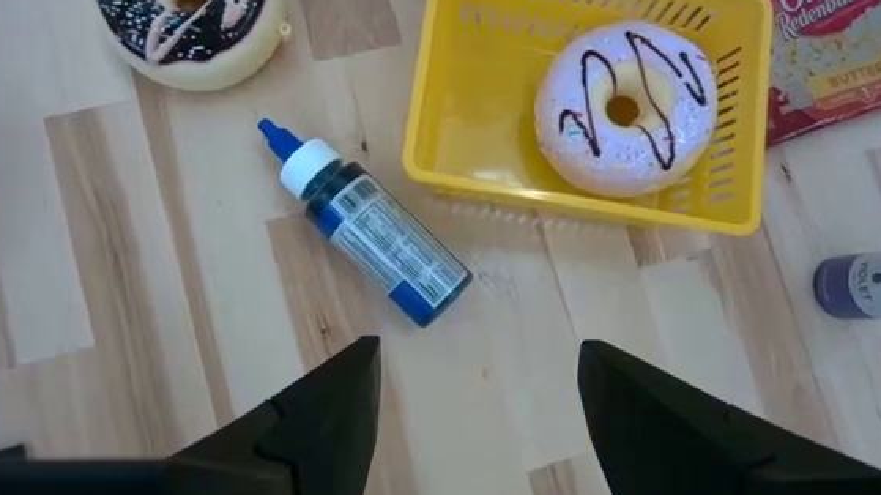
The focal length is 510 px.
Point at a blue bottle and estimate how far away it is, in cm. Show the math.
Position in the image: (366, 223)
Edges: (261, 120), (449, 304)
Apparent span = √((449 - 261)² + (304 - 120)²) = 263 px
Physical span ≈ 12.1 cm
Distance = focal length × physical span / apparent span = 510 × 12.1 / 263 = 23.5 cm
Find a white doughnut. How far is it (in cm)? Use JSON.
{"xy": [628, 106], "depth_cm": 24.5}
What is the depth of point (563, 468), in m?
0.25
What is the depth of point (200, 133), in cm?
25.0
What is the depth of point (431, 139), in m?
0.24
